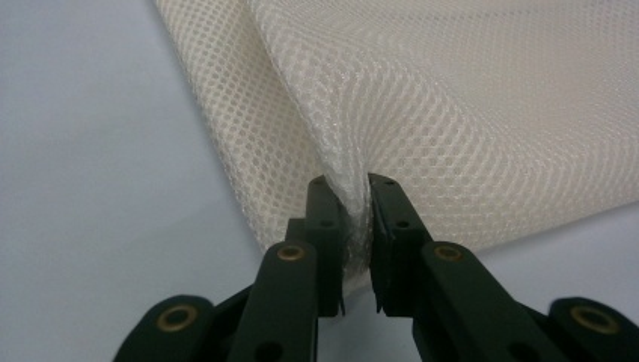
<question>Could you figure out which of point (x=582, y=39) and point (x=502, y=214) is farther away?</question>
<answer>point (x=582, y=39)</answer>
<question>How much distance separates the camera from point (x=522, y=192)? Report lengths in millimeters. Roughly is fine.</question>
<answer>119 mm</answer>
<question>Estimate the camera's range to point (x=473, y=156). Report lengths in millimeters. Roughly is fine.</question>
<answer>118 mm</answer>
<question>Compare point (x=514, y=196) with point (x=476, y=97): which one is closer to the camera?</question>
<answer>point (x=514, y=196)</answer>
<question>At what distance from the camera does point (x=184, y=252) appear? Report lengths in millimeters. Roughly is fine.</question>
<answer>121 mm</answer>
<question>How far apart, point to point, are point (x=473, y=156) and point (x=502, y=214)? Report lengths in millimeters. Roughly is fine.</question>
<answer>23 mm</answer>
